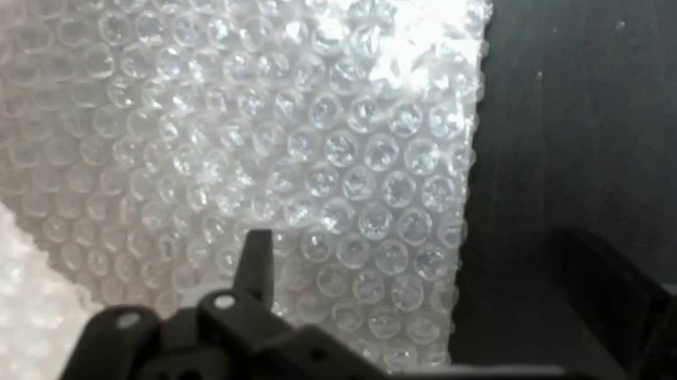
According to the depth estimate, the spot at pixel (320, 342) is 9.4 centimetres from the camera.
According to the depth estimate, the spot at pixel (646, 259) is 15.8 centimetres from the camera.
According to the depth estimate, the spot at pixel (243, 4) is 15.3 centimetres from the camera.
